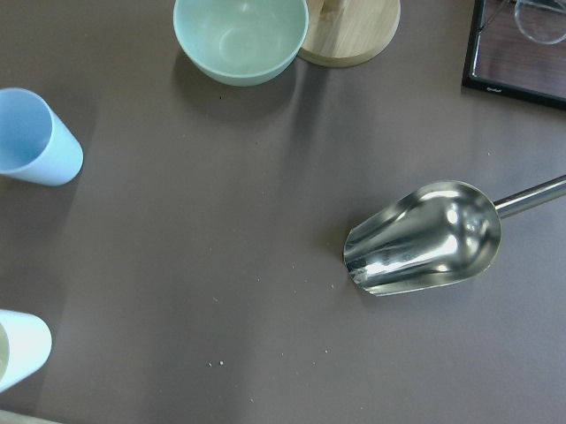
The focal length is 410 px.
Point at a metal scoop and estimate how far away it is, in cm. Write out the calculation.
Location: (437, 238)
Edge pixels: (448, 181), (466, 278)
Size in the image = sqrt((466 - 448)**2 + (278 - 181)**2) = 99 px
Actual size ~ 9.5 cm
Distance from the camera = focal length * actual size / size in the image = 410 * 9.5 / 99 = 39.3 cm
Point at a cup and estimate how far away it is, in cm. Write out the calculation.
Location: (51, 150)
Edge pixels: (41, 97), (41, 183)
Size in the image = 183 - 97 = 86 px
Actual size ~ 8.1 cm
Distance from the camera = focal length * actual size / size in the image = 410 * 8.1 / 86 = 38.6 cm
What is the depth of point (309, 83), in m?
0.459
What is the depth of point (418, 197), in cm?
40.2
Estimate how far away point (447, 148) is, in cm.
45.0
